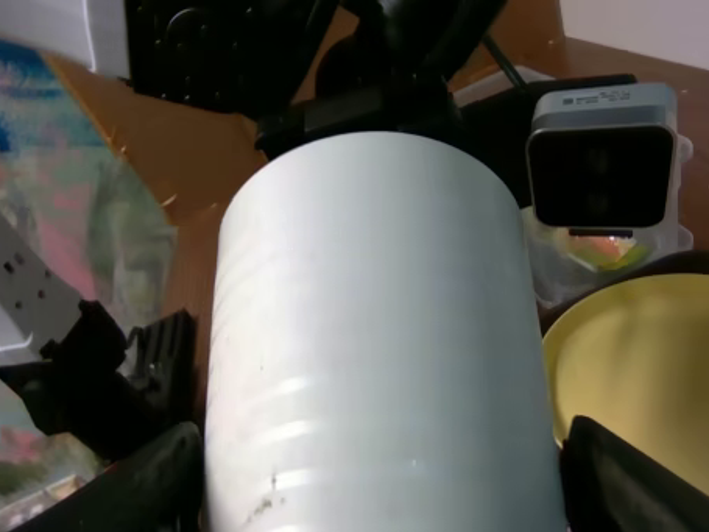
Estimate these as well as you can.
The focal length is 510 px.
- Do you know how far the fingertips are from the yellow plate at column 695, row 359? Give it in millimetres.
- 332 mm, roughly.
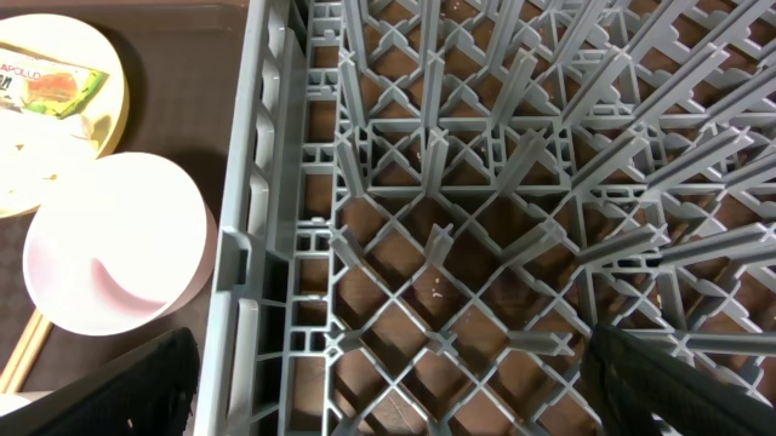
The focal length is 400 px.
- Do you know how far the fingertips are from the yellow plate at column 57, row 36? Give it in millimetres.
- 416 mm, roughly.
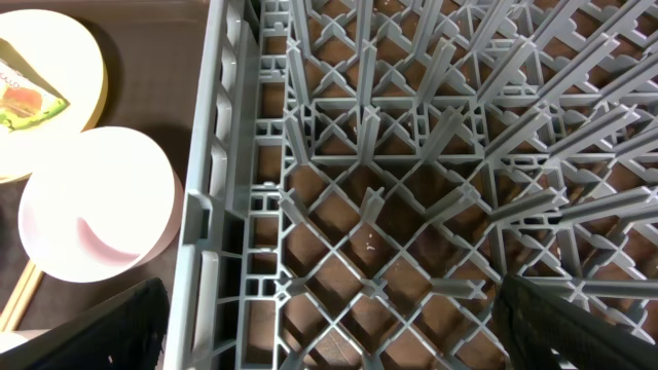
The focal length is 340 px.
- Do you know how far the fingertips are from the yellow plate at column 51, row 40? Give it in millimetres.
- 406 mm, roughly.
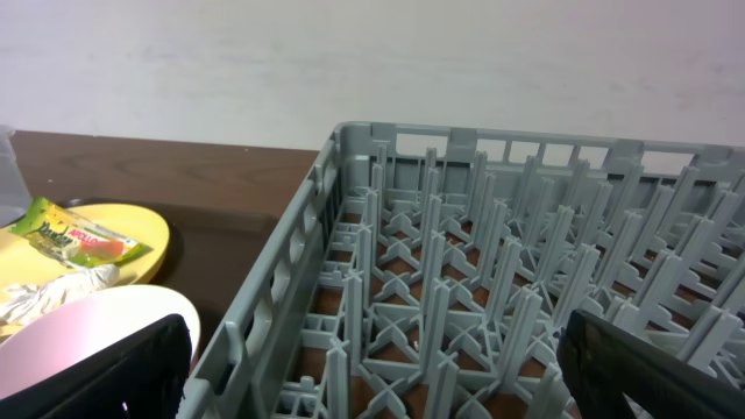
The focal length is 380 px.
- Do you know how far the fingertips are from the yellow plate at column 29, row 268? Give it in millimetres.
- 407 mm, roughly.
